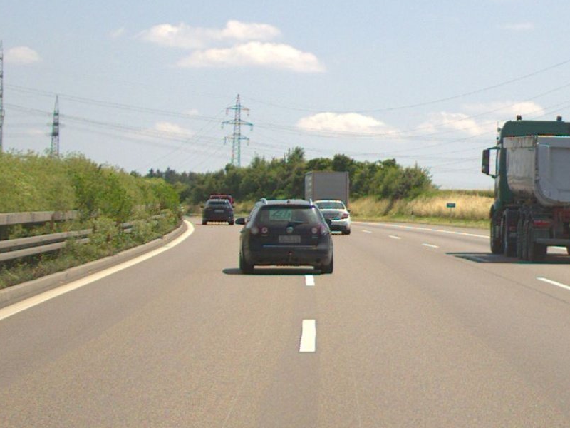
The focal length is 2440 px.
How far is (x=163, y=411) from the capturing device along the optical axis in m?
17.7

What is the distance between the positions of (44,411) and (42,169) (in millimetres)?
31444

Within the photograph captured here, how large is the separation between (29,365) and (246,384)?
2.77 m

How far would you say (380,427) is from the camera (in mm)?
16652

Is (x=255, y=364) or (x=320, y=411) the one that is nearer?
(x=320, y=411)

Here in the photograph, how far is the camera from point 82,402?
18.5m

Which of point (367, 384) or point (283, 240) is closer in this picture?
point (367, 384)

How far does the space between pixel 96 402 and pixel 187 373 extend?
3.14 metres

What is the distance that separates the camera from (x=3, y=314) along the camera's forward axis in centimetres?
3151

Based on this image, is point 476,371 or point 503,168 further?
point 503,168

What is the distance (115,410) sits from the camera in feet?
58.2

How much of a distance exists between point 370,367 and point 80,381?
9.87ft

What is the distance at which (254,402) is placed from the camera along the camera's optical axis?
1848 centimetres

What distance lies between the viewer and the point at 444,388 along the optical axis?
19.8m

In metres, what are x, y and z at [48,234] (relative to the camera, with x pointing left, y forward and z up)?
(4.36, 45.22, -0.37)

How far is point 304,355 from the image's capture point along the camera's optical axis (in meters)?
24.1

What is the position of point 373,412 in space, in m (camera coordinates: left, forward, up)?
(-0.64, 17.72, -1.43)

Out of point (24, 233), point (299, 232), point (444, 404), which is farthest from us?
point (299, 232)

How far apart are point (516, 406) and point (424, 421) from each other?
1405 millimetres

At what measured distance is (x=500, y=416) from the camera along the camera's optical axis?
17.4m

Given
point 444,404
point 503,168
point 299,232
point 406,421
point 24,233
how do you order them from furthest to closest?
point 503,168 > point 299,232 > point 24,233 > point 444,404 > point 406,421

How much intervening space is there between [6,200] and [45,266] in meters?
5.94

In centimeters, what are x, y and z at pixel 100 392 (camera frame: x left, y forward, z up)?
(145, 1931, -140)
